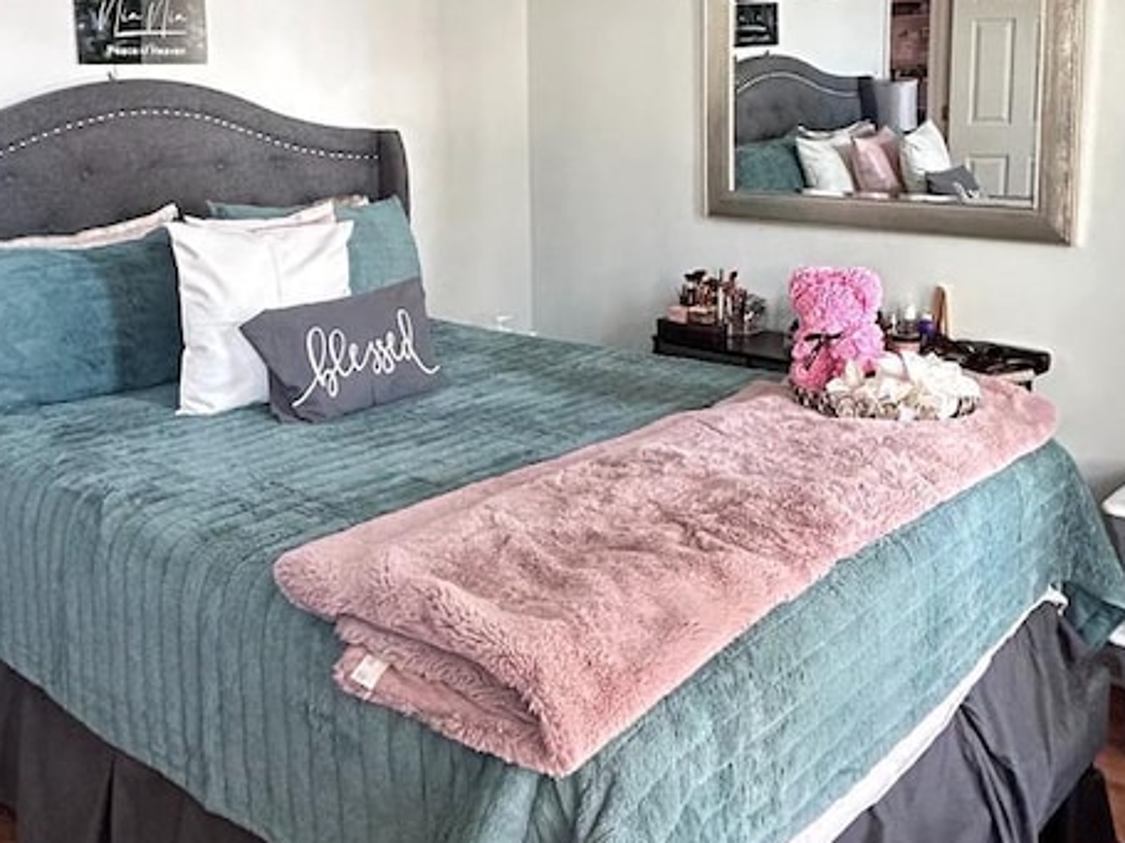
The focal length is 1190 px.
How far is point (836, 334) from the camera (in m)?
2.139
